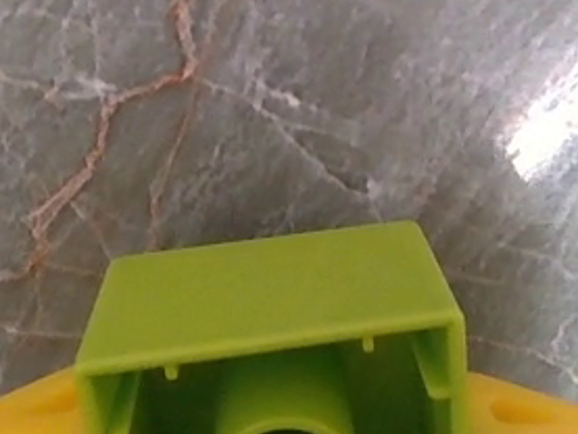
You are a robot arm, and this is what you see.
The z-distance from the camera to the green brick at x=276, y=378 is 8 centimetres.
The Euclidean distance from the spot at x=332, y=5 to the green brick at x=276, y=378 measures 4 centimetres.
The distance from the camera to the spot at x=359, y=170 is 9 centimetres.
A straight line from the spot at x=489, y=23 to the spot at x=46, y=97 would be 5 centimetres long.
